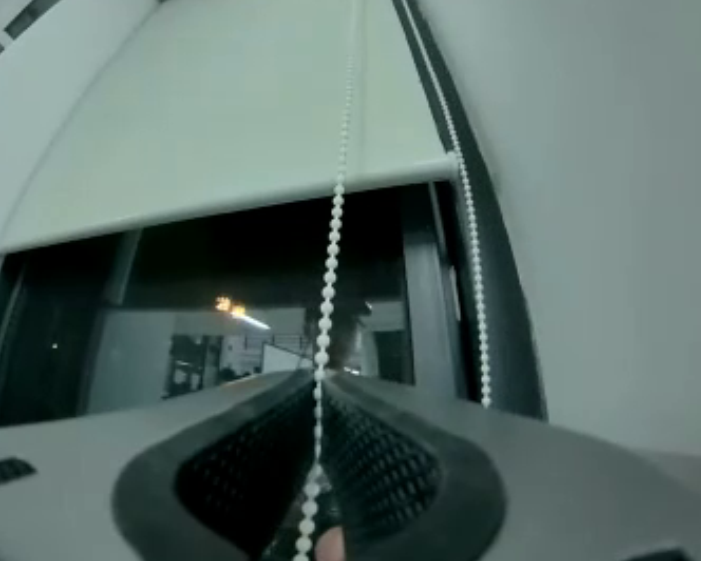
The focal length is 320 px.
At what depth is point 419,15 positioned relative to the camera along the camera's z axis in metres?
0.360

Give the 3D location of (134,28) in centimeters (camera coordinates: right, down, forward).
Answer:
(-67.4, -75.8, 65.2)

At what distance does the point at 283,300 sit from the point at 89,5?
0.997 metres

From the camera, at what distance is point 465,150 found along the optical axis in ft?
0.873

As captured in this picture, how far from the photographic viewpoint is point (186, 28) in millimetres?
527

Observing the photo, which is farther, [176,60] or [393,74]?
[176,60]

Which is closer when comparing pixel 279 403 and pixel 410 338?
pixel 279 403

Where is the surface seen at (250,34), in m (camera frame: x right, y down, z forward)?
(-0.171, -0.423, 0.429)

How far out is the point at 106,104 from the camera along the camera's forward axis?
0.471 meters

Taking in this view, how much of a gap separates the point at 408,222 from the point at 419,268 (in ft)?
0.149

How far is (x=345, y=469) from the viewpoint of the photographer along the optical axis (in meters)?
0.101

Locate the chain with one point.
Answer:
(338, 197)

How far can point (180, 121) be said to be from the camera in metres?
0.370

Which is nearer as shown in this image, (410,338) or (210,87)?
(410,338)

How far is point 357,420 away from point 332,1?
0.612 meters

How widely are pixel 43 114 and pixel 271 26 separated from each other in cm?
55.8

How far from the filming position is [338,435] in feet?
0.337

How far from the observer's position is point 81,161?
1.338 feet
